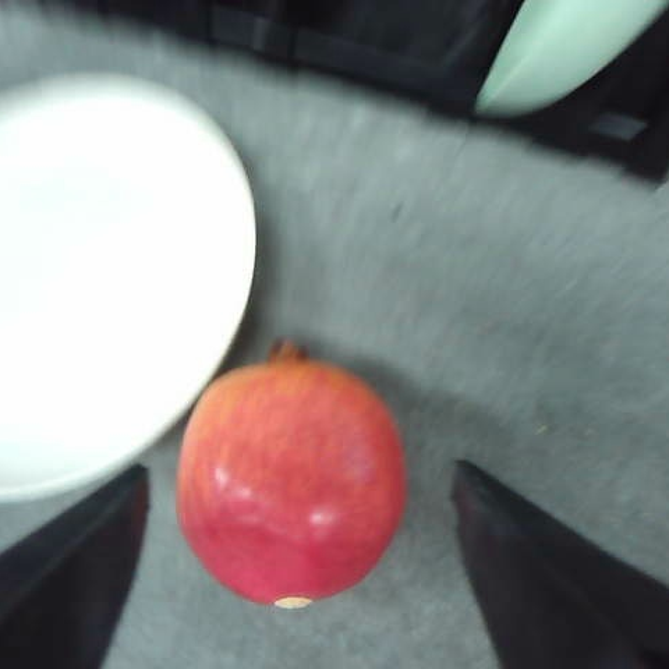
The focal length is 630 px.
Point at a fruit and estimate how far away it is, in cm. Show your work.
Location: (291, 491)
Endpoints: (234, 590), (343, 371)
Size in the image = √((343 - 234)² + (590 - 371)²) = 245 px
Physical size ≈ 7.6 cm
Depth = focal length × physical size / size in the image = 630 × 7.6 / 245 = 19.5 cm
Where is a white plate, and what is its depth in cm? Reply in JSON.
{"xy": [50, 272], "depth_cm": 30.8}
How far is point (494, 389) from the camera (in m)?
0.25
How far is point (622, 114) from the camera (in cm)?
25.3
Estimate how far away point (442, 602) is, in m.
0.23
